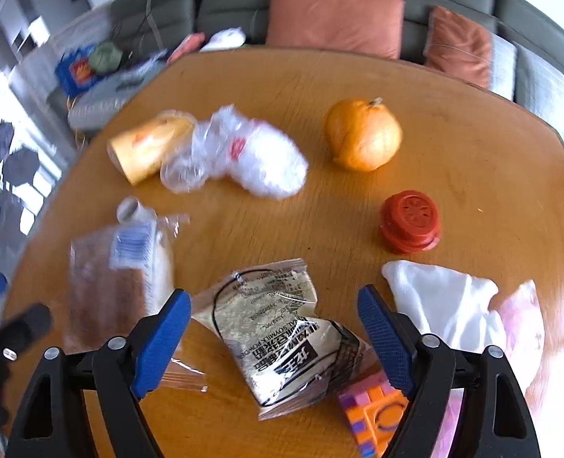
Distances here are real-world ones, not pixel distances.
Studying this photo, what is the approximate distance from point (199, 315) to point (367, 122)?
6.33 inches

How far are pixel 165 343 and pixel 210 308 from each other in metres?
0.045

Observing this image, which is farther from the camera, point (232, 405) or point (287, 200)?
point (287, 200)

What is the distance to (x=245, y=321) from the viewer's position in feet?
0.392

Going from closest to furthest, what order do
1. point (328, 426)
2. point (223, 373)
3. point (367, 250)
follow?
point (328, 426), point (223, 373), point (367, 250)

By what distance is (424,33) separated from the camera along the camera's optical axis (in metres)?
0.653

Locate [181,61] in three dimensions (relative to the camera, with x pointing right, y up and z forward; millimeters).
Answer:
(-183, 310, 363)

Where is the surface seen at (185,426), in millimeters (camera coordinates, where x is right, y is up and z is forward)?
(-58, -122, 112)

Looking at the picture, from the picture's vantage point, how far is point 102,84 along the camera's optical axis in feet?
3.528

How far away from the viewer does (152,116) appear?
0.890ft

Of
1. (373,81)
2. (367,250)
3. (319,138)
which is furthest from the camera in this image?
(373,81)

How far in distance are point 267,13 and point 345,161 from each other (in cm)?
113.8

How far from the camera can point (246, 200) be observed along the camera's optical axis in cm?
18.6

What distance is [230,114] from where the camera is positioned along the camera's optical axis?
0.175 meters

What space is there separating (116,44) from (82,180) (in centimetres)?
158.3

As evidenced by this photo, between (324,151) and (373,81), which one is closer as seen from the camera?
(324,151)

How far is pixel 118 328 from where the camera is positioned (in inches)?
4.28

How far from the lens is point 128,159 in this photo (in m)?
0.189

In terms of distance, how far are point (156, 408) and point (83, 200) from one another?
0.225m

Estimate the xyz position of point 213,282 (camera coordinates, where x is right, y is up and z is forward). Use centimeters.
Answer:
(-4.4, -3.5, 15.8)

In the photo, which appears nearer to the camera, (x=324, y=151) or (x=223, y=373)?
(x=223, y=373)

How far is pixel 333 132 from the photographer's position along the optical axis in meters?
0.174

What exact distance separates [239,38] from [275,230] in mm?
1142
